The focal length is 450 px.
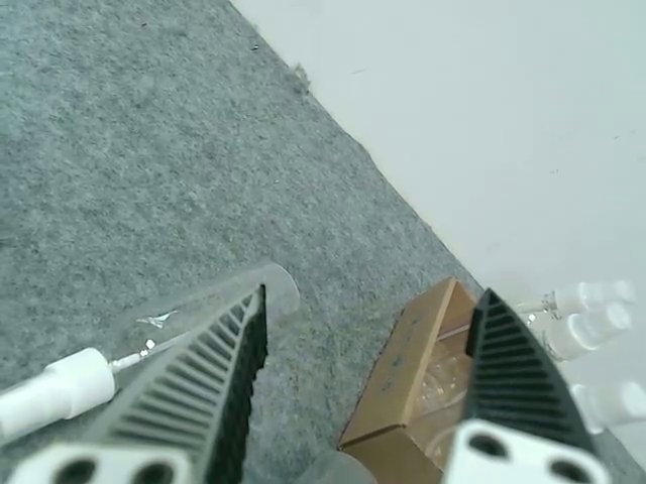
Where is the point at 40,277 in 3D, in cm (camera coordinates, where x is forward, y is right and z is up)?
(21.3, -13.2, -1.6)

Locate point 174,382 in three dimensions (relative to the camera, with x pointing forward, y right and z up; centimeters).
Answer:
(9.1, -3.0, -2.8)

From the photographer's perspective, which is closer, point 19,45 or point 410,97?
point 19,45

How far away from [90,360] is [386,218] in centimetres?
32.4

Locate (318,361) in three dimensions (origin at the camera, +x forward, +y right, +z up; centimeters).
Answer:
(29.1, -0.3, -7.5)

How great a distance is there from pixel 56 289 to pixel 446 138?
0.376 meters

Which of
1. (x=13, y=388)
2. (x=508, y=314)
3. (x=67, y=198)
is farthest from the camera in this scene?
(x=67, y=198)

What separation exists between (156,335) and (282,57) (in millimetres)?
367

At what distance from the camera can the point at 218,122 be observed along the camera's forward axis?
1.200 feet

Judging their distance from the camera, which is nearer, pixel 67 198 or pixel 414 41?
pixel 67 198

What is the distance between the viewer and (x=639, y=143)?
0.398m

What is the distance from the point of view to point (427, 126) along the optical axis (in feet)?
1.528

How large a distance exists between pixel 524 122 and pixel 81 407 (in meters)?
0.419

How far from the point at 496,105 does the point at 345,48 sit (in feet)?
0.528

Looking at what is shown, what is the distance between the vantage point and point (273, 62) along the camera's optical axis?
1.585 ft

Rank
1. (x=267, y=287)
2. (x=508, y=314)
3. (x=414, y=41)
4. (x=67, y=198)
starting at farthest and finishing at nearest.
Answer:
(x=414, y=41)
(x=267, y=287)
(x=67, y=198)
(x=508, y=314)

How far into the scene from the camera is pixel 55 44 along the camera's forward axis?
0.301m

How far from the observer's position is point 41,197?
23.5 cm

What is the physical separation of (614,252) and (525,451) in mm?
450

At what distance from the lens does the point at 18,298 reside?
0.663ft

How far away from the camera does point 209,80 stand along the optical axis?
39.0 centimetres

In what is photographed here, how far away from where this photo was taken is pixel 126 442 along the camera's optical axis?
7.6cm

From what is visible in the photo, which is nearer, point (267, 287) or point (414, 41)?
point (267, 287)
